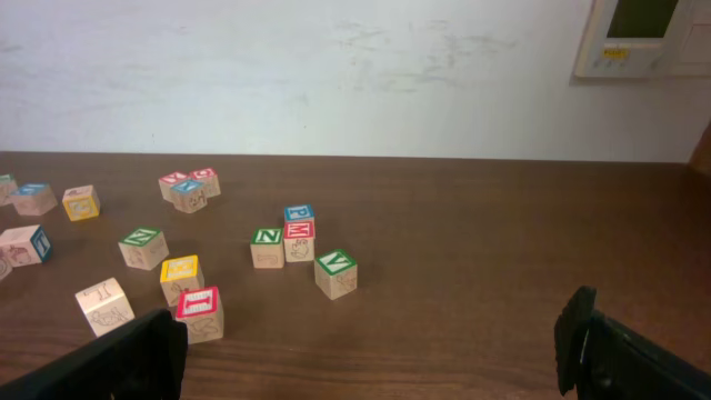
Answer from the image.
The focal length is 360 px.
I want the one farther from the camera, the spot at (x=593, y=43) or the spot at (x=68, y=113).
=> The spot at (x=68, y=113).
Which of these two is further from the camera: the spot at (x=449, y=306), the spot at (x=490, y=216)?
=> The spot at (x=490, y=216).
please estimate depth for the spot at (x=257, y=369)
Measure in centimeters.
=> 27.1 cm.
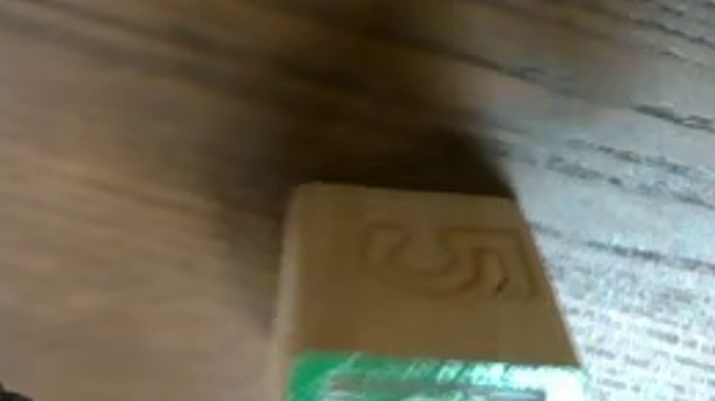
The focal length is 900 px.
I want the one farther from the camera, the spot at (x=672, y=149) or the spot at (x=342, y=319).
=> The spot at (x=672, y=149).
Which of these two is further from the camera: the spot at (x=160, y=146), the spot at (x=221, y=369)?
=> The spot at (x=221, y=369).
please estimate depth for the spot at (x=430, y=265)
Measure in centimeters.
=> 10.2 cm.
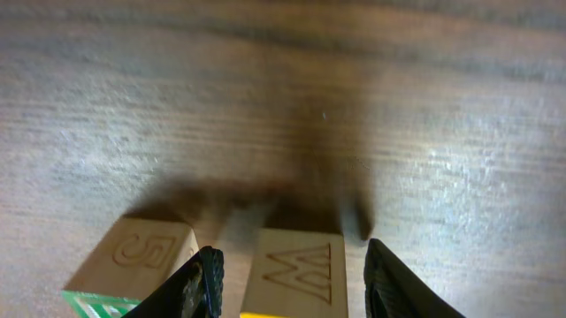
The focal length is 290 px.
I want the one farther from the camera, the spot at (x=508, y=218) or the spot at (x=461, y=287).
=> The spot at (x=461, y=287).
Which of these two is further from the camera: the spot at (x=504, y=153), the spot at (x=407, y=256)?
=> The spot at (x=407, y=256).
please estimate depth for the spot at (x=241, y=272)
Measure in centimeters.
=> 12.1 cm.
